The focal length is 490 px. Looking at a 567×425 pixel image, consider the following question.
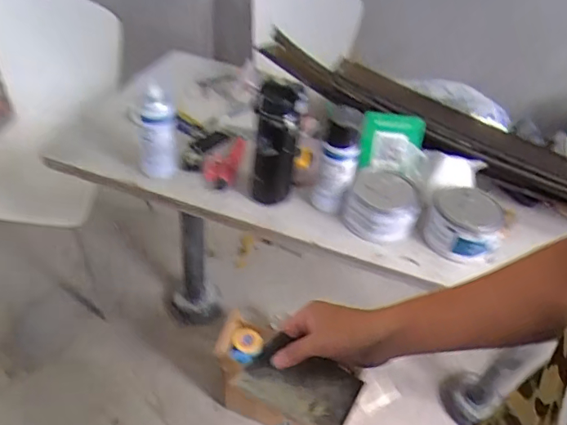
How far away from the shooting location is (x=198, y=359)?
4.789ft

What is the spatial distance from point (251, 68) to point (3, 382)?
109.7cm

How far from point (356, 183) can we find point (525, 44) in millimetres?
877

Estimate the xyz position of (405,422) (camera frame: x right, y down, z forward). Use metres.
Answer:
(0.329, 0.564, 1.314)

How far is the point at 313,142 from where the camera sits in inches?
42.92

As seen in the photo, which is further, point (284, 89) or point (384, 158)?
point (384, 158)

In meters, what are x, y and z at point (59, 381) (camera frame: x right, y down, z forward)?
(-0.625, 0.470, 1.360)

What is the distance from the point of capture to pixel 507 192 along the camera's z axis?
38.15 inches

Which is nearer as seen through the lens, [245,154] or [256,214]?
[256,214]

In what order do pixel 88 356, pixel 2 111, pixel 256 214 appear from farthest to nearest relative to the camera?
1. pixel 2 111
2. pixel 88 356
3. pixel 256 214

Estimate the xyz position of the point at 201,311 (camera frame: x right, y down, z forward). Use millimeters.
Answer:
(-261, 315, 1550)

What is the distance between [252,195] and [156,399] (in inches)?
29.47

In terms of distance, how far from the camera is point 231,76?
125.5 centimetres

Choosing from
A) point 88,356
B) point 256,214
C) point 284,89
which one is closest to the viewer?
point 284,89

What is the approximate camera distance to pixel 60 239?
4.572 feet

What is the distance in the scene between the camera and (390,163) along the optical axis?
3.189ft

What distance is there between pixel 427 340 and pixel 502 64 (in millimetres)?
1168

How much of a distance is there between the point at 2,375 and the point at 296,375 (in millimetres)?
1220

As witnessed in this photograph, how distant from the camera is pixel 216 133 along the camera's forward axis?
1.11m

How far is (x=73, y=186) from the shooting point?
140.4cm

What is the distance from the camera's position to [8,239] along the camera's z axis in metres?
1.41

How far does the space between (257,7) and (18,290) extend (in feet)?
4.00

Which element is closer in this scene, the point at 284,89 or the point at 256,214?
the point at 284,89
